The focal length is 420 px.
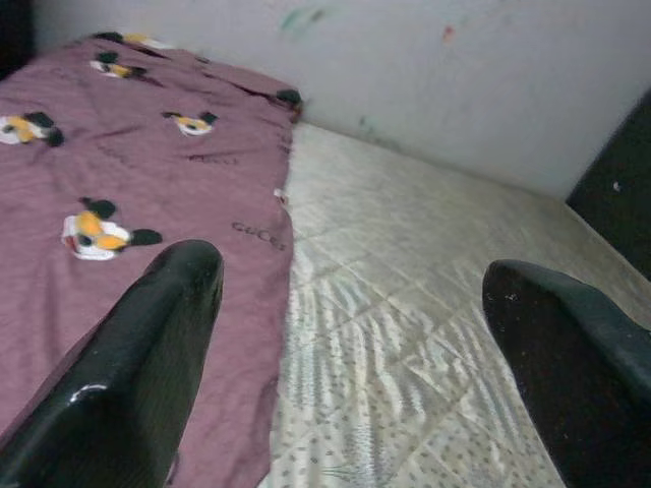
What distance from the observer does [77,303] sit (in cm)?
48.7

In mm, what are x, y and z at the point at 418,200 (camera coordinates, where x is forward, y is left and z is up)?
(1144, -248, 117)

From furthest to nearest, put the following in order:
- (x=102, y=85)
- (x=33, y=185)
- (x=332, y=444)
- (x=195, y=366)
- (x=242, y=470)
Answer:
(x=102, y=85) > (x=33, y=185) > (x=332, y=444) > (x=242, y=470) > (x=195, y=366)

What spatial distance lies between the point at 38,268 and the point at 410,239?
0.697m

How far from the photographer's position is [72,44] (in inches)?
42.53

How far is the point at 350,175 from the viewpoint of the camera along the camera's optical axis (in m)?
1.122

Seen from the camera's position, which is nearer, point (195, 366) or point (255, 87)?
point (195, 366)

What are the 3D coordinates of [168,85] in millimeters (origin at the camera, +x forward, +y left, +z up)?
(1073, 418, 410)

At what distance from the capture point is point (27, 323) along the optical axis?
0.445 m

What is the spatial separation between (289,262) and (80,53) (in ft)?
2.761

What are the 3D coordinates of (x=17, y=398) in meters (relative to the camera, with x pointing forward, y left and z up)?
(0.384, 0.289, -0.144)

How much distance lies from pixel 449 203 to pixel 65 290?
98.4cm

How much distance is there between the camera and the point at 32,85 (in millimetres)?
867

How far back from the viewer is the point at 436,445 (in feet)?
1.704

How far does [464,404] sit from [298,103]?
948mm

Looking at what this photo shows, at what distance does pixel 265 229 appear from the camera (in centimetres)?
73.4

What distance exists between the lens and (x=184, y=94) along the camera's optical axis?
1.070m

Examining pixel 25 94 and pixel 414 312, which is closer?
pixel 414 312

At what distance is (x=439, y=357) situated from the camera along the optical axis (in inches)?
25.74

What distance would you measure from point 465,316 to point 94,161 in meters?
0.731

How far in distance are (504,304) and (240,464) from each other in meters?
0.383

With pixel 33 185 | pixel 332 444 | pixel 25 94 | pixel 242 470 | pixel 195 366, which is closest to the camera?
pixel 195 366

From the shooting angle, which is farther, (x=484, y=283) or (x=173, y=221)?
(x=173, y=221)
